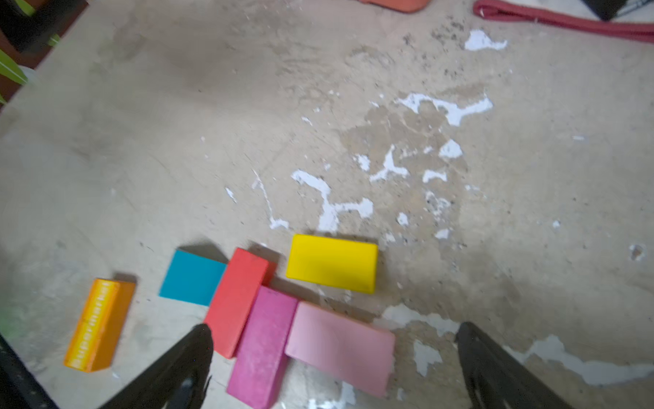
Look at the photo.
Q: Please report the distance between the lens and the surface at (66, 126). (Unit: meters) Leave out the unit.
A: 0.302
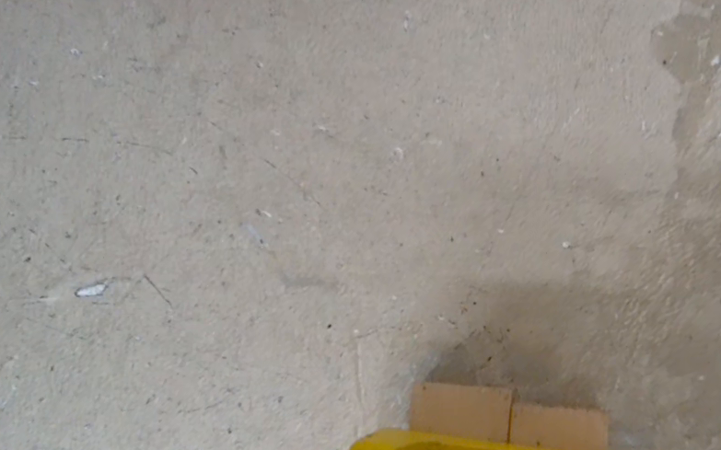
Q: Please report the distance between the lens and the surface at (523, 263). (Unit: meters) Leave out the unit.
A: 0.167
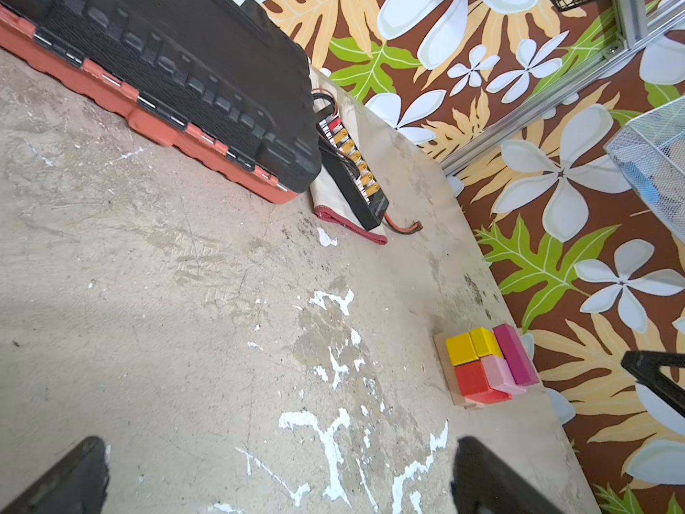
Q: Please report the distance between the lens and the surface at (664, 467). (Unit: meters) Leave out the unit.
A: 0.671
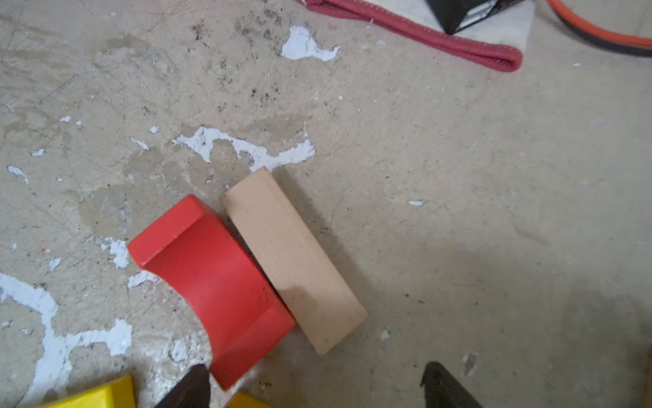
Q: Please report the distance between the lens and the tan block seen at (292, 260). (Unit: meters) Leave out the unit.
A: 0.119
